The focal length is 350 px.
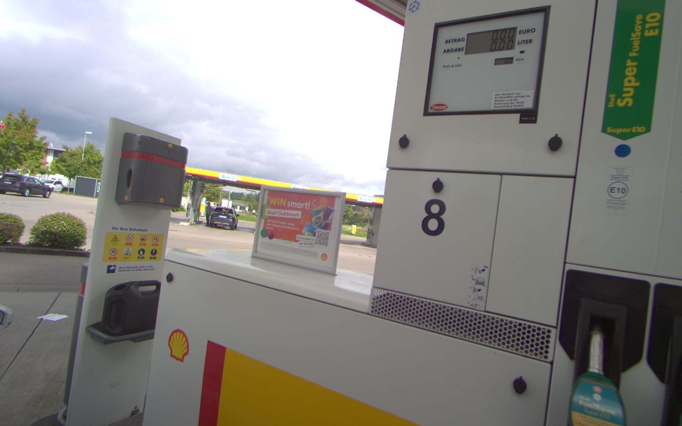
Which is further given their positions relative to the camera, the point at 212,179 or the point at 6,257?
the point at 212,179

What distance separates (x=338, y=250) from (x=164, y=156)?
20504 mm

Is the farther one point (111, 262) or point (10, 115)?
point (10, 115)

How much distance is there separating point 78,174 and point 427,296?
51.5m

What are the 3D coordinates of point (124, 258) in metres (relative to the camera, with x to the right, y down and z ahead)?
(-5.12, 0.81, 8.23)

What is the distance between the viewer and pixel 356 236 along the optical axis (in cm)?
4448

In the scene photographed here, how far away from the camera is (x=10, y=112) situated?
32.0 metres

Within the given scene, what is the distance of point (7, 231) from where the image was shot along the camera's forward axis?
25.2ft

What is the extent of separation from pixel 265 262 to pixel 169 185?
10.9 meters

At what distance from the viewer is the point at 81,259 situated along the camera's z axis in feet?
24.9

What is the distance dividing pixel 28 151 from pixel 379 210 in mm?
33351

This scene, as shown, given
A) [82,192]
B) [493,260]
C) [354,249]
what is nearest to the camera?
[354,249]

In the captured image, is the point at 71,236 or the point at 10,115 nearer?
the point at 71,236

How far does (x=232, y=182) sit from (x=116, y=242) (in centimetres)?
1624

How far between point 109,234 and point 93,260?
732 cm

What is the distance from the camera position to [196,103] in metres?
2.01

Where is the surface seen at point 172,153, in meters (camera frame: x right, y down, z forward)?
(-0.97, -0.38, 2.00)

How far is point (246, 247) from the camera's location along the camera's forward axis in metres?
16.2

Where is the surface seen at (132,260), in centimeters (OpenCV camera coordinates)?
(-497, 85, 830)

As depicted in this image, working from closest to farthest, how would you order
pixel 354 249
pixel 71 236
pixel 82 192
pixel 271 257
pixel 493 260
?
pixel 71 236 → pixel 271 257 → pixel 354 249 → pixel 493 260 → pixel 82 192

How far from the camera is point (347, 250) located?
2285cm

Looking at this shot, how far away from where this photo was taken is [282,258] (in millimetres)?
14406

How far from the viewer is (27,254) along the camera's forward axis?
743 centimetres
